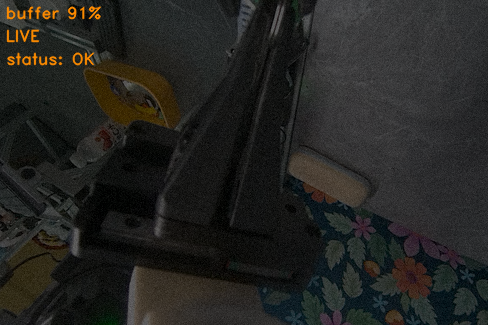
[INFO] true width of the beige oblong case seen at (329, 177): 7.0 cm
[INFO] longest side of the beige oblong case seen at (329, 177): 17.8 cm
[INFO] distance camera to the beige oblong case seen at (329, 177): 59.6 cm
